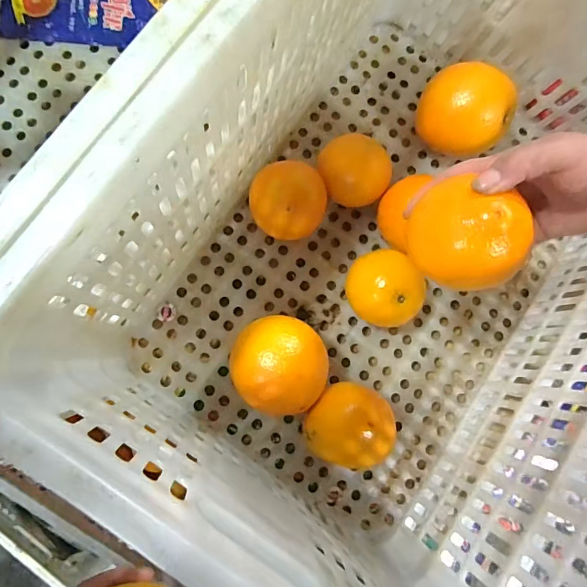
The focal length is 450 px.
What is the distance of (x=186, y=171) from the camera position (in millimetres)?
337

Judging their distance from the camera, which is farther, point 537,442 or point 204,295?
point 204,295

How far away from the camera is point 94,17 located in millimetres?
553

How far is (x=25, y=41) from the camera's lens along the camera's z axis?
53.6cm

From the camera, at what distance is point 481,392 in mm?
563

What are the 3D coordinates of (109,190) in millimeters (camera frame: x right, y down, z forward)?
(-103, -57, 248)

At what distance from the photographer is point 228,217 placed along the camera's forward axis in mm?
548

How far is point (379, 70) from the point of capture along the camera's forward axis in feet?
1.999

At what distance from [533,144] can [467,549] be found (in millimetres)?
349

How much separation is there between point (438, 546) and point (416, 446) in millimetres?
116

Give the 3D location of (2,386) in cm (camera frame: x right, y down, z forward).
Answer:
(-15.9, 5.1, 24.2)

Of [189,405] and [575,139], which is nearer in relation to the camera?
[575,139]

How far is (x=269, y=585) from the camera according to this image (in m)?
0.243

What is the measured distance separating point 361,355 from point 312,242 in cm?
15.1

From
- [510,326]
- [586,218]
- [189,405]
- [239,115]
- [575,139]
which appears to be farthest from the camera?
[510,326]

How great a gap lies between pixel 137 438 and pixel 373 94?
51.4 cm

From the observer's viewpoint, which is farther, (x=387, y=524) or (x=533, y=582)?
(x=387, y=524)

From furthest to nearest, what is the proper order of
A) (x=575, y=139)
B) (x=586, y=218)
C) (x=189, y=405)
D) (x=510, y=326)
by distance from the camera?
(x=510, y=326) > (x=189, y=405) > (x=586, y=218) > (x=575, y=139)

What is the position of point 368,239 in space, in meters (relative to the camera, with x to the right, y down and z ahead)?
(0.093, -0.068, 0.574)

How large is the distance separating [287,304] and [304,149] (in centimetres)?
19.8

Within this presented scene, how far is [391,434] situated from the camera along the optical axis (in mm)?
463

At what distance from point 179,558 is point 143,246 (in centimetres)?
22.1

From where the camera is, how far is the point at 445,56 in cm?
61.8
